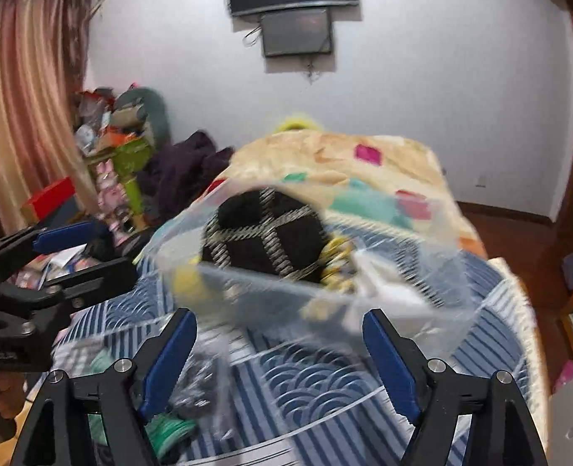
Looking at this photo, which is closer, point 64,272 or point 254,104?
point 64,272

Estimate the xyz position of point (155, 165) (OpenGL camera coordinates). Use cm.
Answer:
(-50.5, 27.0, -88.9)

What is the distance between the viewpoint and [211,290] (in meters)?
0.19

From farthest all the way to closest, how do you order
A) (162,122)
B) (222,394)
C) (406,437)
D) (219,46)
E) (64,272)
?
(162,122), (219,46), (64,272), (222,394), (406,437)

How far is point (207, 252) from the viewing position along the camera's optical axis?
210 mm

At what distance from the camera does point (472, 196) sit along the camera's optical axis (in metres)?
1.46

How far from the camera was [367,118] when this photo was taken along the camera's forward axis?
4.519 ft

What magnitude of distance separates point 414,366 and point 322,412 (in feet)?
0.37

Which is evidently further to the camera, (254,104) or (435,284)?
(254,104)

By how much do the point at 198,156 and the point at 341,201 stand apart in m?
0.55

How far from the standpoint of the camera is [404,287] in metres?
0.16

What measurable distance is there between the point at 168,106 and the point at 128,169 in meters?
0.55

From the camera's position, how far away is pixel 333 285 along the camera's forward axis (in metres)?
0.19

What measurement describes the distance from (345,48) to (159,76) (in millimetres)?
1235

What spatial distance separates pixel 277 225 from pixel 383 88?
1443 mm

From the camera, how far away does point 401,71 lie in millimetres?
1162

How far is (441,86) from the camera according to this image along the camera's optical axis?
1.14 metres

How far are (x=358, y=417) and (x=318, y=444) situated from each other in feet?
0.11

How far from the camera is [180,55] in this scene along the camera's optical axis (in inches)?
51.89

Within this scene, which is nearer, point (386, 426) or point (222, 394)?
point (386, 426)

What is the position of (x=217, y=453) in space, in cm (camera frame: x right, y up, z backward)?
(-4.5, -14.6, -12.1)

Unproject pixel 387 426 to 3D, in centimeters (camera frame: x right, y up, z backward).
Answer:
(7.1, -13.1, -13.0)

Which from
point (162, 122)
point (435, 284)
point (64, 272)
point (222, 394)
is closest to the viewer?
point (222, 394)
